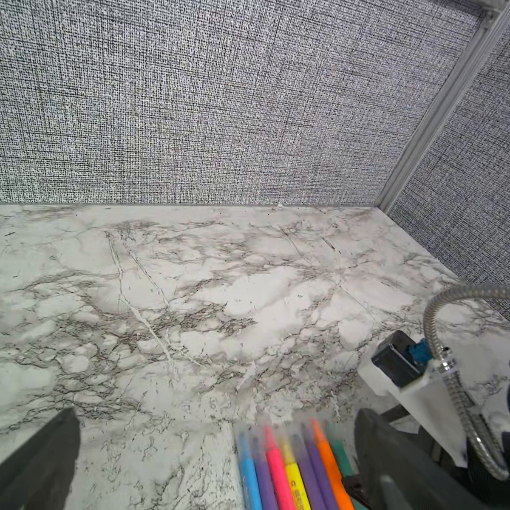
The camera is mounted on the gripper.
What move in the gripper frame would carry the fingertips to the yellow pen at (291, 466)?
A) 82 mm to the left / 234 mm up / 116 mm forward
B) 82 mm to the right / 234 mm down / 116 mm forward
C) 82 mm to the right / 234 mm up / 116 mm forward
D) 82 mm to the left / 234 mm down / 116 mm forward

B) 82 mm to the right / 234 mm down / 116 mm forward

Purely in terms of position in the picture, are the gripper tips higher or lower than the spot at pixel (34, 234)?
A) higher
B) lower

B) lower

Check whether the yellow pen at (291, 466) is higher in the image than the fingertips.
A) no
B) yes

A) no

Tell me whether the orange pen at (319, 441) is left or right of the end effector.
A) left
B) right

B) right

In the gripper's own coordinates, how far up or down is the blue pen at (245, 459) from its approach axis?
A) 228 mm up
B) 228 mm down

B) 228 mm down

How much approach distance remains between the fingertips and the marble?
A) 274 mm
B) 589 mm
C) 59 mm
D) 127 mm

A) 274 mm

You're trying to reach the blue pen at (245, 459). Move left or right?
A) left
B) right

B) right

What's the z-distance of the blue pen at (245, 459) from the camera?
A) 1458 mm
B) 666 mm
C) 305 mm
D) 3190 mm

C) 305 mm

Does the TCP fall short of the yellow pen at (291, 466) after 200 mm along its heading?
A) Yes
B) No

B) No

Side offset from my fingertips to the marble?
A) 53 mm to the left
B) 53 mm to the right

A) 53 mm to the left

